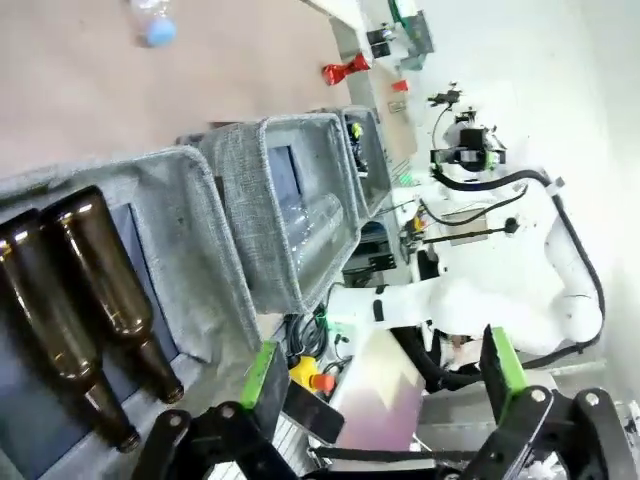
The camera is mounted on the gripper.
Input: Compute the norm of the vector from the red can seen at x=346, y=69 to point x=365, y=260. Answer in cm. Number only.
Output: 144
Input: Find the distance between point x=142, y=212 and point x=584, y=217. Answer in cm. Number only.
Output: 388
Input: Tell me the distance from the viewpoint to point x=71, y=459. Answer in cm. Number only.
Output: 20
